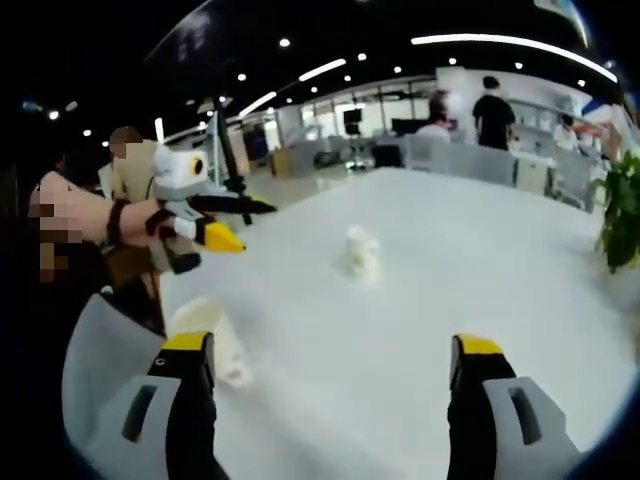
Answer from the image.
Q: What's the camera depth reading for the desk at pixel (x=500, y=270)?
(A) 15 centimetres
(B) 31 centimetres
A: (B) 31 centimetres
Q: Which sits in front relative to the camera, the spot at (x=414, y=334) or the spot at (x=329, y=229)?
(A) the spot at (x=329, y=229)
(B) the spot at (x=414, y=334)
A: (B) the spot at (x=414, y=334)
Q: Guess how far the spot at (x=252, y=256) is from the lens.
(A) 26 centimetres
(B) 51 centimetres
(C) 36 centimetres
A: (B) 51 centimetres
